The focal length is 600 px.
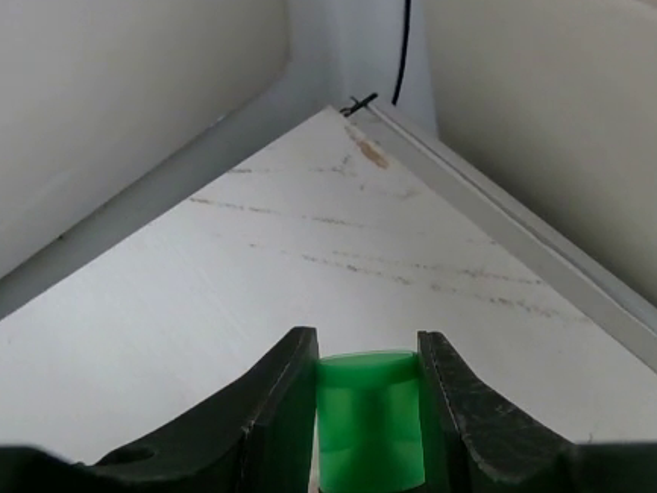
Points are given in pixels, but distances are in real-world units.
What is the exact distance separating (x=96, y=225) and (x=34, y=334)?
0.124 metres

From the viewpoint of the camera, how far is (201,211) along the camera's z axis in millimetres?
417

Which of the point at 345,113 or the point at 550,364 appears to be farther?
the point at 345,113

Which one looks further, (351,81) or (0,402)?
(351,81)

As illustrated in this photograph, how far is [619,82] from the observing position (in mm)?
318

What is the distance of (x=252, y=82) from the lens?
52.5 centimetres

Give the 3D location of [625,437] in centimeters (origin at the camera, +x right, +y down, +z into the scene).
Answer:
(17.0, 11.0, 31.9)

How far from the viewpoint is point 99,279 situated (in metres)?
0.391

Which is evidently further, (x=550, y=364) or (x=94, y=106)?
(x=94, y=106)

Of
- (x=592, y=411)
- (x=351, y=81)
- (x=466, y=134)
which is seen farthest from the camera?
(x=351, y=81)

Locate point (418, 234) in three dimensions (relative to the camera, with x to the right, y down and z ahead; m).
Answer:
(0.061, -0.008, 0.401)

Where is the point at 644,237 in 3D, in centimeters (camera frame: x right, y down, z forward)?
(20.4, -0.6, 36.6)

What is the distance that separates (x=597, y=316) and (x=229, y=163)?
34.1 centimetres

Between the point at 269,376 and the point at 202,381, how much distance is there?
260 mm

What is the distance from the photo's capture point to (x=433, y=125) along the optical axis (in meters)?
0.536

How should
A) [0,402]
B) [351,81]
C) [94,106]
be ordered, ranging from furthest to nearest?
1. [351,81]
2. [94,106]
3. [0,402]

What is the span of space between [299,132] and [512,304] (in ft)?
0.662

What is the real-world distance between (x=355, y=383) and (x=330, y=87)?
1.745ft

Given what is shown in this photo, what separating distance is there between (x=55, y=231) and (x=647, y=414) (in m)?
0.421

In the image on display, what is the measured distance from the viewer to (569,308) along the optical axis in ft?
1.199

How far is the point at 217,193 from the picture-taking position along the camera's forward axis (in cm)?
42.5

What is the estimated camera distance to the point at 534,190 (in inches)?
17.52

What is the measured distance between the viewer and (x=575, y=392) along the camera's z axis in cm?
33.4
